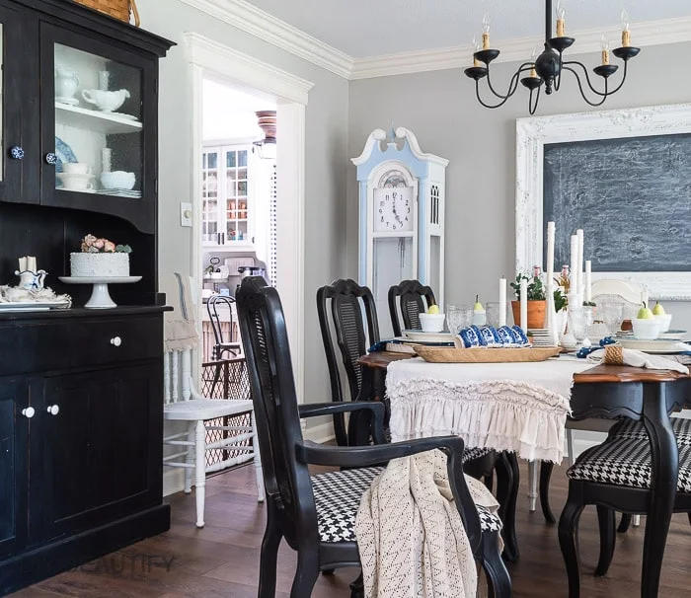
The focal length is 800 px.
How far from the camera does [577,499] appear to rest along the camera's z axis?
2393mm

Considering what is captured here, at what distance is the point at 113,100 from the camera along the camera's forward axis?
318 centimetres

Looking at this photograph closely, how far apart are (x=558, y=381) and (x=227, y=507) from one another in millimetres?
1953

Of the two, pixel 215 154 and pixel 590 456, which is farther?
pixel 215 154

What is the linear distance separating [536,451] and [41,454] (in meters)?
1.63

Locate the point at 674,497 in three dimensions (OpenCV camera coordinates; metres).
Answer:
(0.93, 0.56, 2.27)

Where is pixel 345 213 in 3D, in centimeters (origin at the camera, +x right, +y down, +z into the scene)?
(0, -59, 554)

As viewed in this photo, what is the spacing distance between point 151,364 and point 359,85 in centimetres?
300

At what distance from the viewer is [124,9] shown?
332 cm

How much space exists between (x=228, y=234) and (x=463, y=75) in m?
3.83

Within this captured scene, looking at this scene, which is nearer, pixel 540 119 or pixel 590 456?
pixel 590 456

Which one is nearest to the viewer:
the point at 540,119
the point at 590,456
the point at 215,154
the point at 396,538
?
the point at 396,538

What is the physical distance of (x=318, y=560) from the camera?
5.86 ft

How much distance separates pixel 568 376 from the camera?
86.4 inches

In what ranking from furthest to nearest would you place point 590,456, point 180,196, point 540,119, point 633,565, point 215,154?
point 215,154
point 540,119
point 180,196
point 633,565
point 590,456

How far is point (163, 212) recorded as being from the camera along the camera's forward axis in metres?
3.85

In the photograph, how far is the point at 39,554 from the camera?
2.68 meters

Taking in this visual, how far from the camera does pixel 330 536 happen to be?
1791 mm

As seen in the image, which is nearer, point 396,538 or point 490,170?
point 396,538

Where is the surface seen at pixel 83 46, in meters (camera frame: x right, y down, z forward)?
(-0.98, -0.95, 3.00)

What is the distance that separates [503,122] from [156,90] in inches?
96.8

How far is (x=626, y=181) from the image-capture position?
4.66 m

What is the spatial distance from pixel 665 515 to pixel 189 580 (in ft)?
5.09
